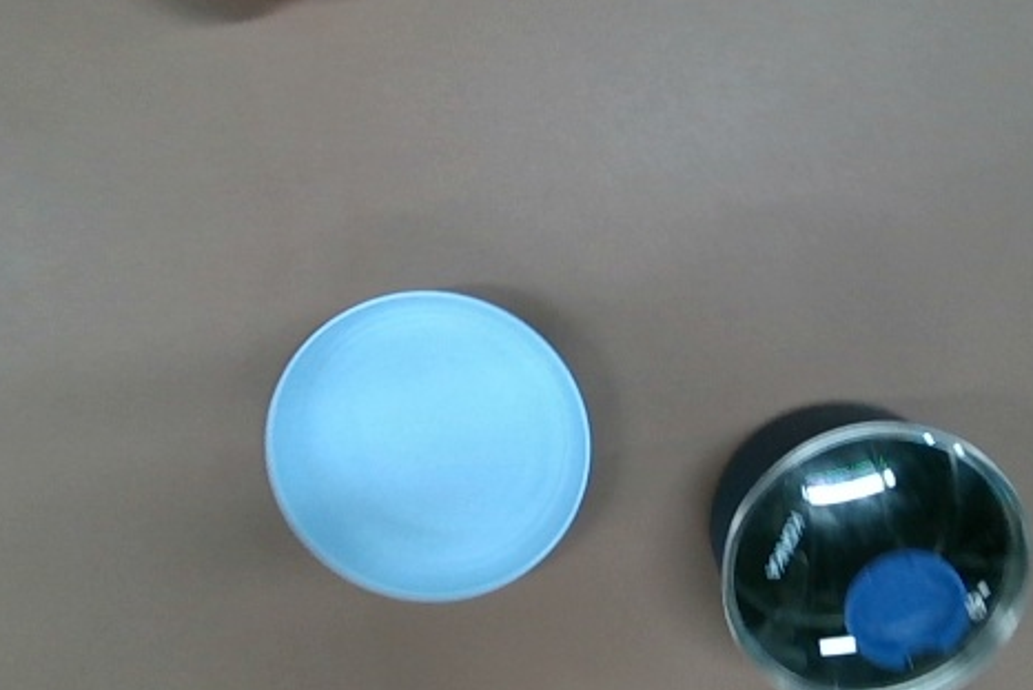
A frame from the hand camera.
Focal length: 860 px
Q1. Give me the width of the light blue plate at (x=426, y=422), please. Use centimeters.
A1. Around 19.7 centimeters, I'd say.

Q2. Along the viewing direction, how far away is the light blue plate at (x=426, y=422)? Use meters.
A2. Maybe 0.546 meters.

